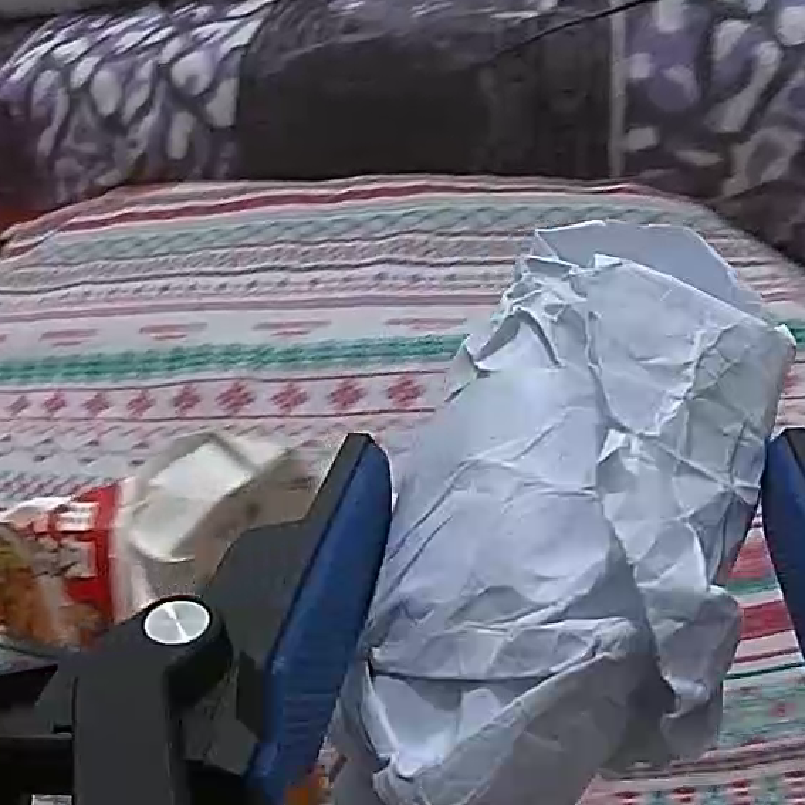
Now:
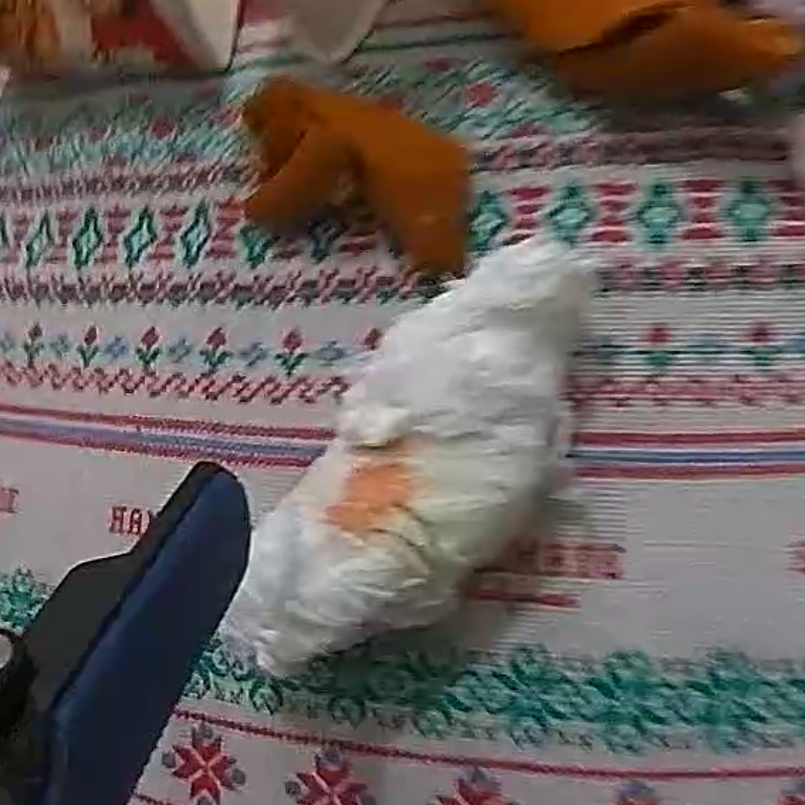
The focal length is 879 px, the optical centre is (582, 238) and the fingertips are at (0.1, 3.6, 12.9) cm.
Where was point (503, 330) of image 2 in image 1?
out of view
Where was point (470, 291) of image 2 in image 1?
out of view
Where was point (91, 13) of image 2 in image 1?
[78, 624]
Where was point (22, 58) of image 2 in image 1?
[21, 633]
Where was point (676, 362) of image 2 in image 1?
out of view
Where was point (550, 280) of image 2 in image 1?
out of view
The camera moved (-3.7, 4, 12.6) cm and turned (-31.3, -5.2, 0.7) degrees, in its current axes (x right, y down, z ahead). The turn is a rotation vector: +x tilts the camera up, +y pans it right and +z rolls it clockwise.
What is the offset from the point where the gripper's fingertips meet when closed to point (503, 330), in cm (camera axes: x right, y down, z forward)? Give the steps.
In image 1: out of view, so can't triangulate
Depth by eye: about 14.8 cm
Right of the camera = (x - centre x) * depth / focal length = (503 - 582) * 14.8 / 879 = -1.3 cm
Down from the camera = (y - centre y) * depth / focal length = (330 - 238) * 14.8 / 879 = 1.5 cm
From the fingertips = (right, down, depth) - fingertips = (-1.3, 1.5, 14.8) - (0.1, 3.6, 12.9) = (-1.4, -2.1, 1.9) cm
Between the fingers? no
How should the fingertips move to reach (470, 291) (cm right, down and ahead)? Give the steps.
In image 1: out of view, so can't triangulate
Depth by eye: about 15.2 cm
Right of the camera = (x - centre x) * depth / focal length = (470 - 582) * 15.2 / 879 = -1.9 cm
Down from the camera = (y - centre y) * depth / focal length = (291 - 238) * 15.2 / 879 = 0.9 cm
From the fingertips = (right, down, depth) - fingertips = (-1.9, 0.9, 15.2) - (0.1, 3.6, 12.9) = (-2.0, -2.7, 2.3) cm
Between the fingers? no
